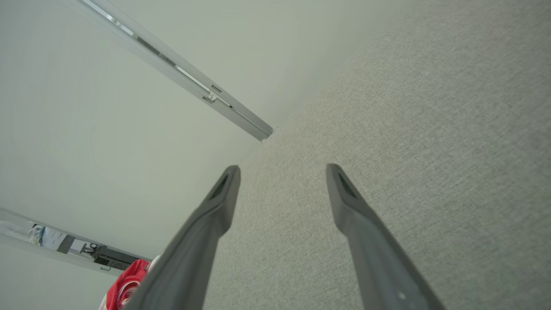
What's the camera's distance to the surface at (118, 275), in cm? Number only.
87.9
How far is the surface at (485, 152) from where the picture was taken, in cm? Number only.
14.4
Estimate, in the real 3D scene, the distance from the surface at (75, 125) to the surface at (485, 152). Measure in cm. Number only.
103.7
